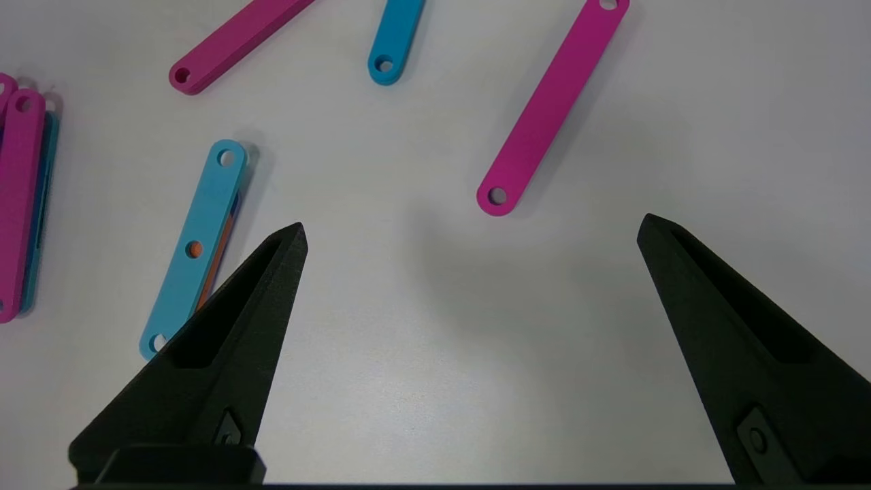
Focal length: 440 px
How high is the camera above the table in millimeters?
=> about 221 mm
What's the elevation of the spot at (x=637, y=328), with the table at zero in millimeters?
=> about 0 mm
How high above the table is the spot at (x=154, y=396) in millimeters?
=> about 152 mm
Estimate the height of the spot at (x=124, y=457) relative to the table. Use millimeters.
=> about 163 mm
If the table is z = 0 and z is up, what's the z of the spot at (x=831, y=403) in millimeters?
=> about 144 mm
